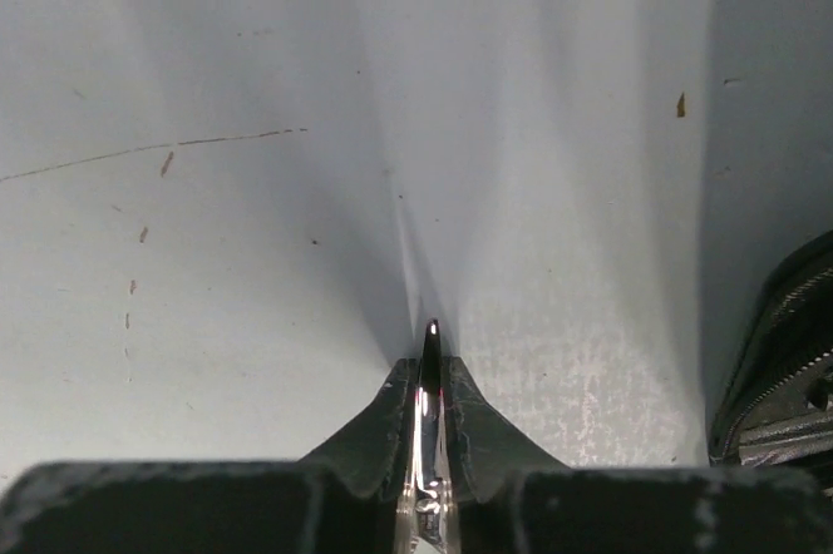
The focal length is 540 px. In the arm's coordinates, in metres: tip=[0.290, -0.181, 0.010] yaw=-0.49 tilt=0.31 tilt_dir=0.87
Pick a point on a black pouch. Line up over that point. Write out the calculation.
Black pouch: pixel (827, 382)
Going straight down, the gripper lands at: (431, 364)
Error right in the picture ≈ 0.096 m
Error up in the picture ≈ 0.008 m (measured in the arm's xy plane; from this camera angle, the point appears below the landing spot)
Picture right, in the arm's axes = (cos(yaw), sin(yaw)) = (cos(-0.49), sin(-0.49)) = (0.882, -0.471)
Picture up, in the arm's axes = (-sin(yaw), cos(yaw)) = (0.471, 0.882)
Move = error right × picture right + error up × picture up = 0.096 × (0.882, -0.471) + 0.008 × (0.471, 0.882) = (0.088, -0.038) m
New position = tip + move = (0.290, -0.181) + (0.088, -0.038) = (0.378, -0.219) m
Length of the move = √(0.088² + (-0.038)²) = 0.096 m
Lined up to begin with (within 0.02 m)? 0.096 ≥ 0.02, so no
